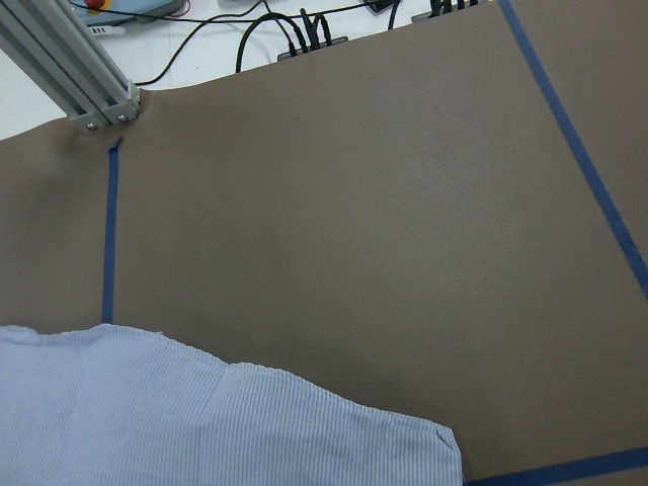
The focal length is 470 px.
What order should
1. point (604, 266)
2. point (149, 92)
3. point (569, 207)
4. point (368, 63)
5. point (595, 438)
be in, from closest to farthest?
1. point (595, 438)
2. point (604, 266)
3. point (569, 207)
4. point (368, 63)
5. point (149, 92)

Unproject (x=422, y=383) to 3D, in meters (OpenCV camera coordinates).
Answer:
(0.065, 0.095, 0.314)

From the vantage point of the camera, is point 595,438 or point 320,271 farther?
point 320,271

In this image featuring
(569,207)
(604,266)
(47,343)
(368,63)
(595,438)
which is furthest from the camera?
(368,63)

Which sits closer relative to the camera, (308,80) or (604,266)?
(604,266)

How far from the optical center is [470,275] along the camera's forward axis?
33.9cm

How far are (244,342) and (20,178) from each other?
30.7cm

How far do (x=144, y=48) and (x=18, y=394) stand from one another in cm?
51.7

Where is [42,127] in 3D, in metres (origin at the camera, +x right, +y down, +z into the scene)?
(-0.299, -0.121, 0.493)

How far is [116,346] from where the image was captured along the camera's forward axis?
0.366 m

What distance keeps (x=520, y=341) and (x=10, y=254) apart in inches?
17.31

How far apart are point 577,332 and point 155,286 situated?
31.7 centimetres

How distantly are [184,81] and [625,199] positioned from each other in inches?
21.43

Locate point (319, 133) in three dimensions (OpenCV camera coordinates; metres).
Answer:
(-0.005, -0.098, 0.423)

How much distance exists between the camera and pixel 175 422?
1.089 feet

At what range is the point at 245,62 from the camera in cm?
63.5

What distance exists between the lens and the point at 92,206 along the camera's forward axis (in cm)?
43.6

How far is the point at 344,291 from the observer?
0.352 metres

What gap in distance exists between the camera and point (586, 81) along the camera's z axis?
0.392 metres

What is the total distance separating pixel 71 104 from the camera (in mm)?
440

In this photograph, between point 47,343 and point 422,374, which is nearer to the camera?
point 422,374

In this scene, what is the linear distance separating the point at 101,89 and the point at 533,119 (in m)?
0.382

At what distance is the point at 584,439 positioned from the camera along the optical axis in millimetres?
282
